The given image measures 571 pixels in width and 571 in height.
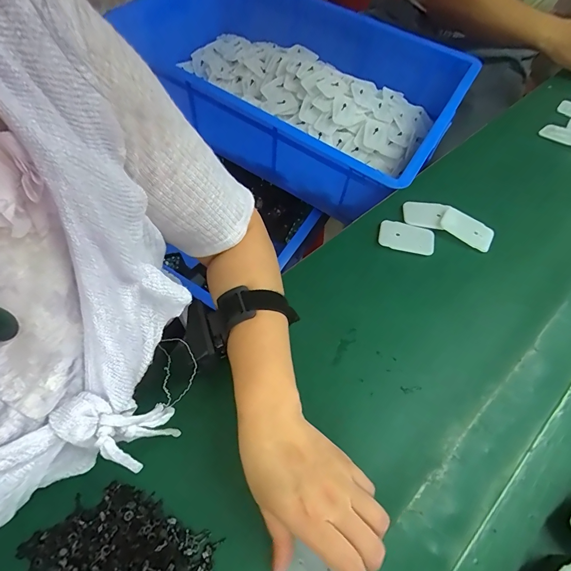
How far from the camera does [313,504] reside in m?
0.237

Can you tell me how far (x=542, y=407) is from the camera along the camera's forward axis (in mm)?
335

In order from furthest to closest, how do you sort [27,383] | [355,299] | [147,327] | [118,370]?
1. [355,299]
2. [147,327]
3. [118,370]
4. [27,383]

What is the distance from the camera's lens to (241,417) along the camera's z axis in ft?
0.885

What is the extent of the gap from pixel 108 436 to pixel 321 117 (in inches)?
24.11

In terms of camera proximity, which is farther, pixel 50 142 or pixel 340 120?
pixel 340 120

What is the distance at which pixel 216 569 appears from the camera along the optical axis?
26.7cm

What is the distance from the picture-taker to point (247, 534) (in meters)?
0.280

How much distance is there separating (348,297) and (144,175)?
253mm

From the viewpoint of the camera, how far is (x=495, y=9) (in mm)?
651

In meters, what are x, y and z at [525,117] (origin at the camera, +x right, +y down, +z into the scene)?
(0.432, -0.302, 0.616)

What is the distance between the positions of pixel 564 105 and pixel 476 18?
0.855 ft

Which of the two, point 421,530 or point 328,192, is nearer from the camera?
point 421,530

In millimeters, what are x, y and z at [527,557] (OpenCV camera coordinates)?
(199, 223, 281)

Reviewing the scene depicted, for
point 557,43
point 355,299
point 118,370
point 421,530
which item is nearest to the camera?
point 118,370

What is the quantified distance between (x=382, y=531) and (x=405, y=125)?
2.126 ft

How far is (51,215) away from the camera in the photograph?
0.570 feet

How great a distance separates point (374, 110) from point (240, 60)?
1.045 ft

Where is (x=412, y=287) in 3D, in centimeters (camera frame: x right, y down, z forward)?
(15.0, 0.2, 40.3)

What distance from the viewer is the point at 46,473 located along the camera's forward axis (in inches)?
8.32

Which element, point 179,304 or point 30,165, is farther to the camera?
point 179,304

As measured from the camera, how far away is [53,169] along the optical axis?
157 millimetres
